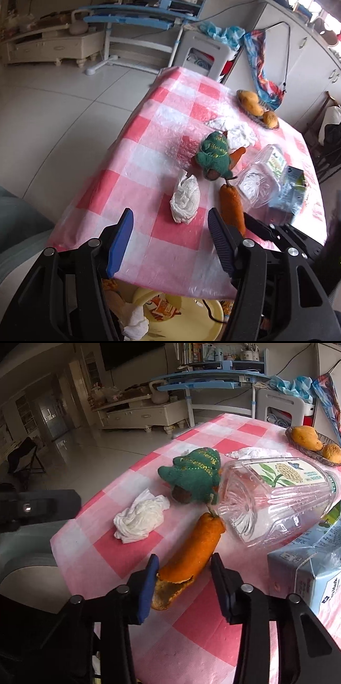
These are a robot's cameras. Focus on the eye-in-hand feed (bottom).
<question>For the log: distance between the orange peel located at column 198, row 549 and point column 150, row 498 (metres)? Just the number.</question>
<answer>0.084</answer>
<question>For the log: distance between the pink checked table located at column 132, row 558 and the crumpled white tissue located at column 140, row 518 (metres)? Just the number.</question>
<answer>0.037</answer>
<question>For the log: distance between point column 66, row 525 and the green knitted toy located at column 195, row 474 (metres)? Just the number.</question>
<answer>0.174</answer>
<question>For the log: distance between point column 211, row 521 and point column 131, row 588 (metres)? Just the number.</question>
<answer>0.084</answer>
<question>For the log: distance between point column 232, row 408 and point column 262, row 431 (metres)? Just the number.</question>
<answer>1.004</answer>
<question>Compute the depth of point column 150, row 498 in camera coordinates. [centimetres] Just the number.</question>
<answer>17.1</answer>
